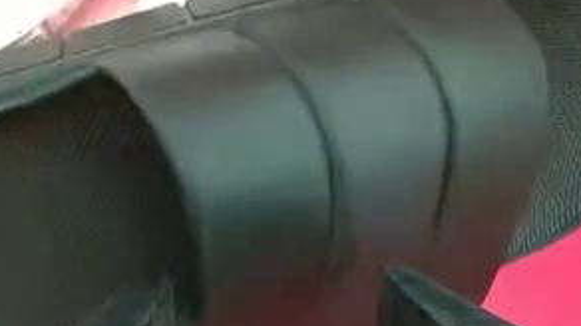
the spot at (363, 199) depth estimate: 113 millimetres
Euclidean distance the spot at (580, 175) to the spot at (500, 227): 52 millimetres
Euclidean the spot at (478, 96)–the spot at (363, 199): 28 millimetres
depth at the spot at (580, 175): 179 millimetres
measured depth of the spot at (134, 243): 142 millimetres
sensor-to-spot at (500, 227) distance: 139 millimetres
